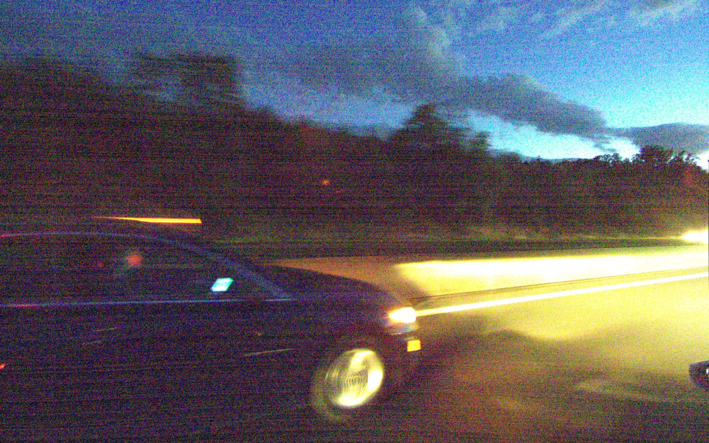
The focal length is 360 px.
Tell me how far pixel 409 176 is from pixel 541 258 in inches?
1302

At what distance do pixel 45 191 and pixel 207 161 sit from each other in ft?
33.3

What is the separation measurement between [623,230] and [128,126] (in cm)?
6777

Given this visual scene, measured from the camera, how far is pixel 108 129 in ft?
84.0

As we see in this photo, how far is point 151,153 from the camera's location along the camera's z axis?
28280mm

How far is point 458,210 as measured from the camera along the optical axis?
129 ft

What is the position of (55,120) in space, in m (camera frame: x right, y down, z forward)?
(-18.96, -6.24, 22.89)

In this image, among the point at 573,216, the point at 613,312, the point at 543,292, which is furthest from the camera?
the point at 573,216

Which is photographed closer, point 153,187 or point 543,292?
point 543,292

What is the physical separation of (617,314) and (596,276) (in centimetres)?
551

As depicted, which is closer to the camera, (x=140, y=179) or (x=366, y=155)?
(x=140, y=179)

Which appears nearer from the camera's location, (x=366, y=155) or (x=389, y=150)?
(x=366, y=155)

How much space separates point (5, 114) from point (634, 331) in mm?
27841

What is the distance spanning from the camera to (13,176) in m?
23.0

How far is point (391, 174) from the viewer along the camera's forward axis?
36.6m

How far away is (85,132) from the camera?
78.6ft

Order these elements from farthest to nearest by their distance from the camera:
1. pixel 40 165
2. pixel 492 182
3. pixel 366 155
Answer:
pixel 492 182, pixel 366 155, pixel 40 165

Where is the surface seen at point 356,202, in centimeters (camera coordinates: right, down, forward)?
(-6, -200, 3559)

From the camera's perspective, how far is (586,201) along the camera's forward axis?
179 feet

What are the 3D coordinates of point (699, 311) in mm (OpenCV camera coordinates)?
(6201, 1516, 6583)

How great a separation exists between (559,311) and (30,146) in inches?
1111

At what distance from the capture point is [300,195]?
1245 inches

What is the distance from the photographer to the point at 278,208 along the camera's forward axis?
104 ft
